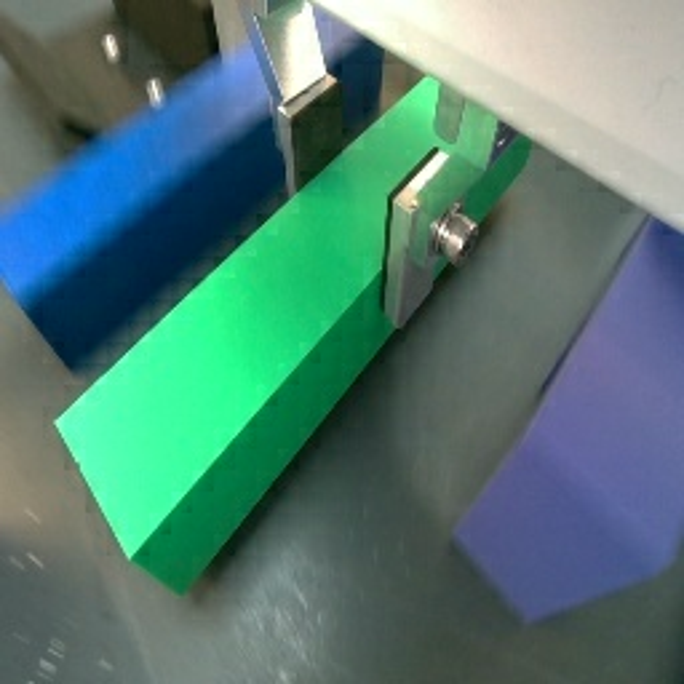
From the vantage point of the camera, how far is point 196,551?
0.124 m

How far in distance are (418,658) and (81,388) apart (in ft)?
0.479

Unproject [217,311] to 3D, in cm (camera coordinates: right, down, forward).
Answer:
(-3.6, -0.7, 12.8)

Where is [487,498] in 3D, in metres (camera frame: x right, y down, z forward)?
(0.042, 0.032, 0.114)

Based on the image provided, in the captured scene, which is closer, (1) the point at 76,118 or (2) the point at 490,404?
(2) the point at 490,404

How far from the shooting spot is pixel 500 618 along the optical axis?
0.134 metres

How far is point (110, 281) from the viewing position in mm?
163

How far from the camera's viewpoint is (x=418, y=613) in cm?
13.4

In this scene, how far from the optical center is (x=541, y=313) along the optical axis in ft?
0.602

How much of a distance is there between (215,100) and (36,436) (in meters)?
0.127

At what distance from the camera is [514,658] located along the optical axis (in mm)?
129

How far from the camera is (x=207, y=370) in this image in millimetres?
119

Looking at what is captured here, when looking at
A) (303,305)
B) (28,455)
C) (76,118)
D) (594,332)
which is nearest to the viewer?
(594,332)

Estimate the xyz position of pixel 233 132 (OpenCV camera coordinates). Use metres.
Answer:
(-0.043, -0.067, 0.176)

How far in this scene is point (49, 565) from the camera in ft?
0.456

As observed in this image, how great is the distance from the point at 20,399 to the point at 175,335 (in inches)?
3.55

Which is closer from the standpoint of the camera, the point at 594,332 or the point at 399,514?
the point at 594,332

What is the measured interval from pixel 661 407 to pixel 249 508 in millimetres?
116

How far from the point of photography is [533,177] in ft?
0.724

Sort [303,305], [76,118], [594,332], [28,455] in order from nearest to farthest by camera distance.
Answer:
[594,332], [303,305], [28,455], [76,118]

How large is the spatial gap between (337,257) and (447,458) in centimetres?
7.0

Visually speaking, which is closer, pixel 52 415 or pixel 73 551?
pixel 73 551
